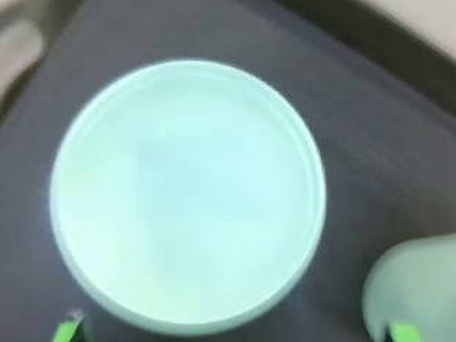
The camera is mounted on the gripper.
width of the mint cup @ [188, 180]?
~4.5in
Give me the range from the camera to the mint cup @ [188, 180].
~9.4in
